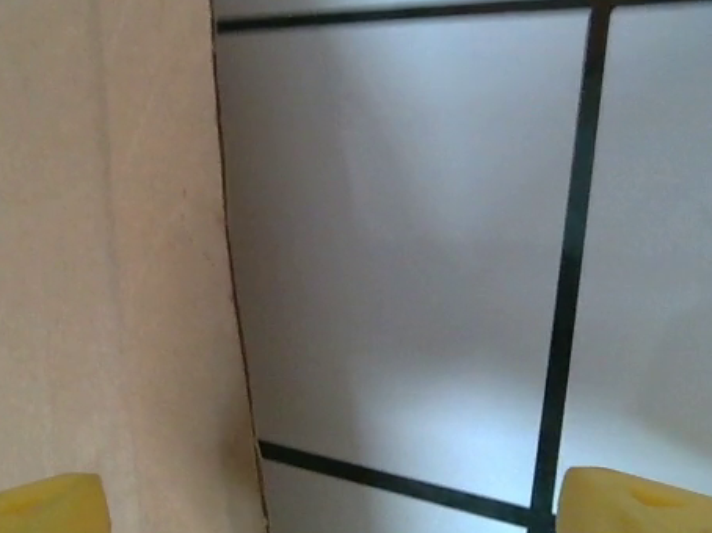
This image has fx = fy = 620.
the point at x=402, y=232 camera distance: 13.2 centimetres
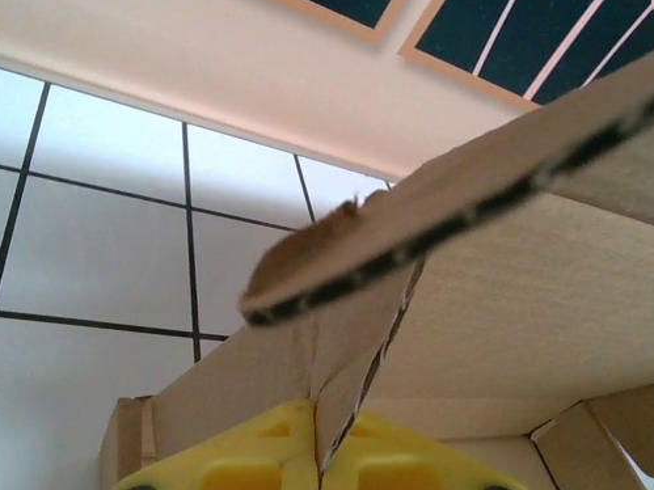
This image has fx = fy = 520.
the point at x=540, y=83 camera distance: 50.9 centimetres
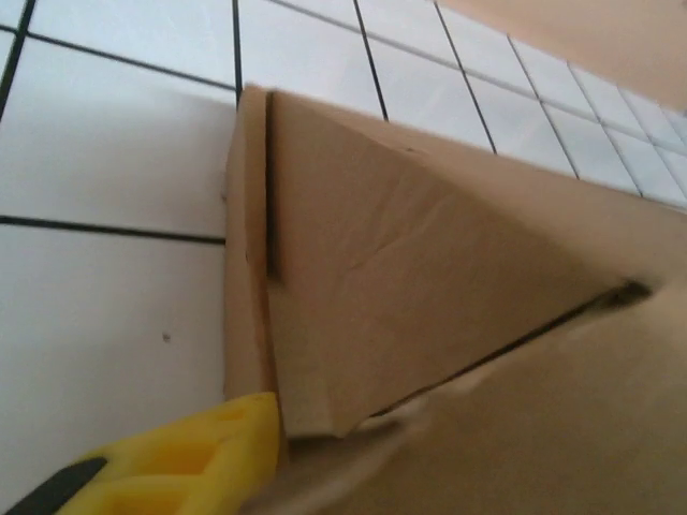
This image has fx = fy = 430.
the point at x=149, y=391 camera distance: 14.6 centimetres
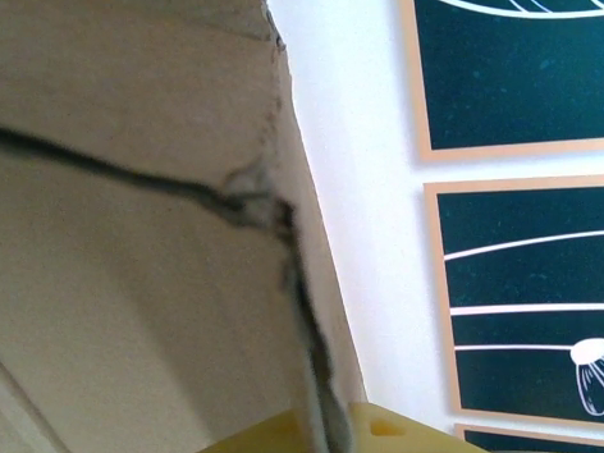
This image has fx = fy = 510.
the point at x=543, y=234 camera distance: 43.9 centimetres
